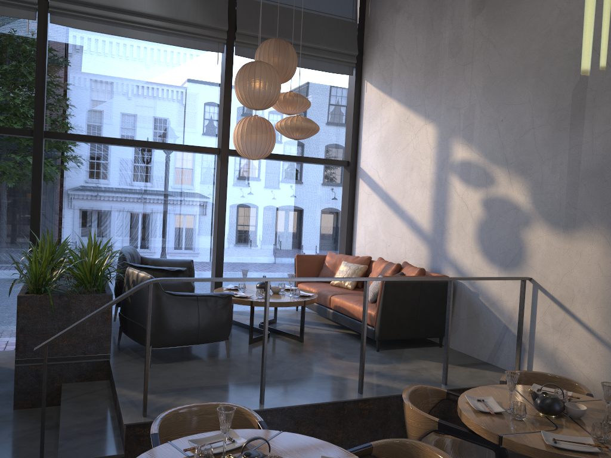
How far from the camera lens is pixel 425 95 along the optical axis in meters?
5.93

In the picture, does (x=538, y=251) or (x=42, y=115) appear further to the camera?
(x=42, y=115)

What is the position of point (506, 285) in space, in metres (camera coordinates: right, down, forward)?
(1.80, 0.51, 4.73)

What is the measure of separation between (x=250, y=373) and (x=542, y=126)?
10.4 feet

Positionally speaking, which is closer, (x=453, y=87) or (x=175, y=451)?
(x=175, y=451)

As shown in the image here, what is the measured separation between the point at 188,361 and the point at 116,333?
1.19 metres

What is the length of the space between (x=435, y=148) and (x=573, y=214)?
191cm

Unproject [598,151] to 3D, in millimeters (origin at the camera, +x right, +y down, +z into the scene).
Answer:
(2186, -576, 3945)

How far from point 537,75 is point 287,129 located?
235 cm

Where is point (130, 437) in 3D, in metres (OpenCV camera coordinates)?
(-1.04, 1.24, 3.16)

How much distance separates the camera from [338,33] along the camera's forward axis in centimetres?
709

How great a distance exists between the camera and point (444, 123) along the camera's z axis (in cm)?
561

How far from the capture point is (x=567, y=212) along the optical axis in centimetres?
418

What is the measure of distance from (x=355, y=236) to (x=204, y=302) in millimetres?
3282

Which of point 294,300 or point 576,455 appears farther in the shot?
point 294,300

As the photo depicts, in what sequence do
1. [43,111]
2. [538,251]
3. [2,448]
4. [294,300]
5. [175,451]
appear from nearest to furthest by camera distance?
[175,451] → [2,448] → [538,251] → [294,300] → [43,111]

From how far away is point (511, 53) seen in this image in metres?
4.77

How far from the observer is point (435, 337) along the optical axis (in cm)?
534

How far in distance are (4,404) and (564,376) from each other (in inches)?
175

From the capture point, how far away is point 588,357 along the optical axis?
13.0 ft

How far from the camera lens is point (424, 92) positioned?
5.95 m

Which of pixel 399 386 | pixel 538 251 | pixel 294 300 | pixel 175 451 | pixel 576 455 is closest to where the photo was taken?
pixel 175 451

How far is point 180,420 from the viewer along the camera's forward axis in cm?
285
